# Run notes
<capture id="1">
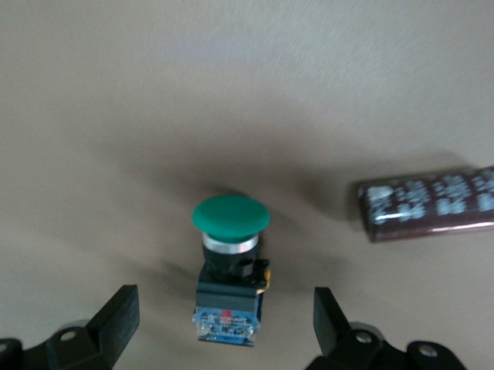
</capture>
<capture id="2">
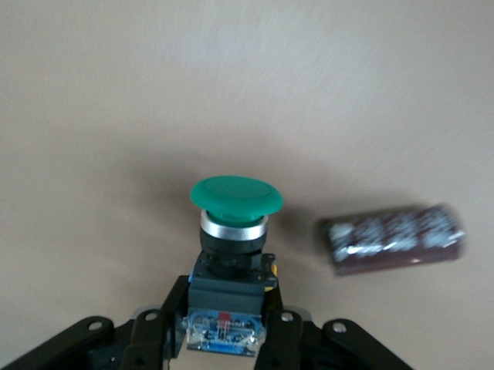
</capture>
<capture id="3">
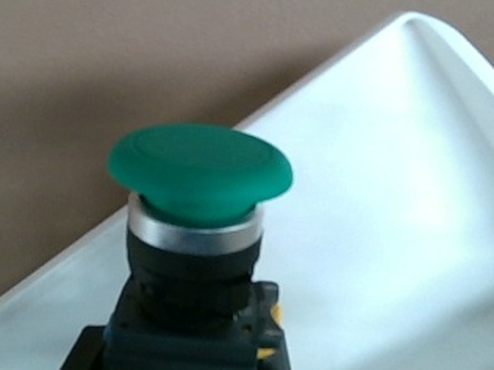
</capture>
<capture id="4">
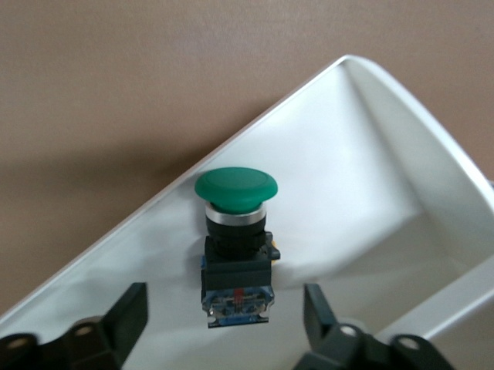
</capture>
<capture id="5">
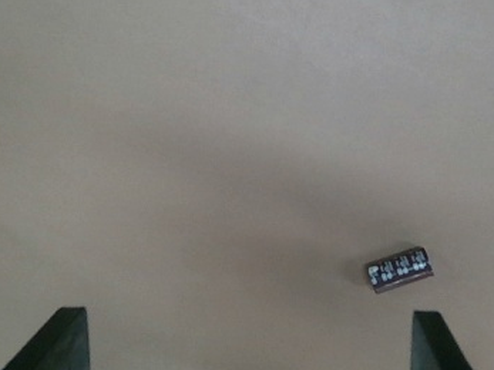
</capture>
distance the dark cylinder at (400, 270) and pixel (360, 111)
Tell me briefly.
16.2cm
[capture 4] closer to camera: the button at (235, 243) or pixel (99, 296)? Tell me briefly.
The button at (235, 243) is nearer the lens.
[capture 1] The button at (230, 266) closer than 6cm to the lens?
no
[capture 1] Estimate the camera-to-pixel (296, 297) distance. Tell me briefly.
About 17.9cm from the camera.
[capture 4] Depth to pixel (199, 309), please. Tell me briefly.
Estimated at 21.3cm.
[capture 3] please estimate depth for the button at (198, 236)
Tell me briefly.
Somewhere near 11.9cm.
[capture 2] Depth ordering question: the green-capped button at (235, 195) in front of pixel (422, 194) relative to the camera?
yes
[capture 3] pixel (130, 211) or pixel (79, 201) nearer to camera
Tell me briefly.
The closer one is pixel (130, 211).
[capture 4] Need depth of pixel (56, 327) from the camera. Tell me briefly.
Around 20.0cm.
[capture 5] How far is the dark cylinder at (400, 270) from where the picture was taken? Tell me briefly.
Roughly 54.2cm from the viewpoint.
